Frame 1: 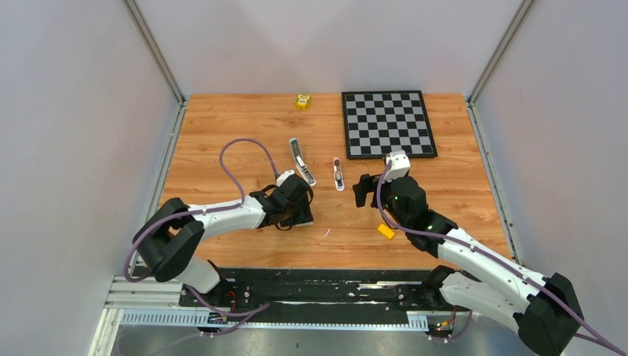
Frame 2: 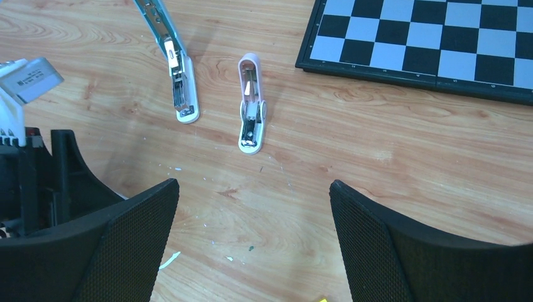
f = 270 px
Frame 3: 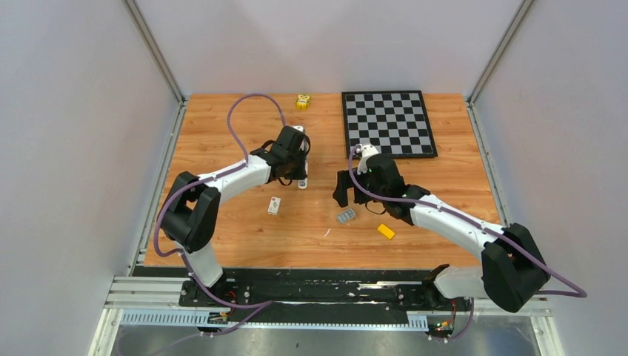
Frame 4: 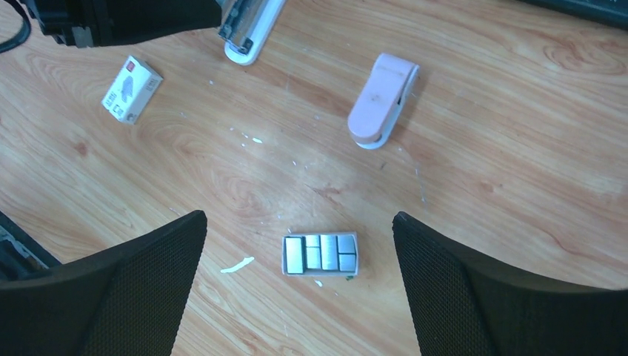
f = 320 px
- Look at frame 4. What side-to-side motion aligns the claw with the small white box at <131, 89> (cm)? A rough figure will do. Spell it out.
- Left sixteen centimetres.
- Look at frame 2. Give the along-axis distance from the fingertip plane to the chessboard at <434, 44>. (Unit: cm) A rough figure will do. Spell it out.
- Twenty-one centimetres.
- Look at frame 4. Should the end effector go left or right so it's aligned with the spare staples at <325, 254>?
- Right.
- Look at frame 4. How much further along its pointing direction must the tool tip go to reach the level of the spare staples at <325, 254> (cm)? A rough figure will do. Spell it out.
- Three centimetres.
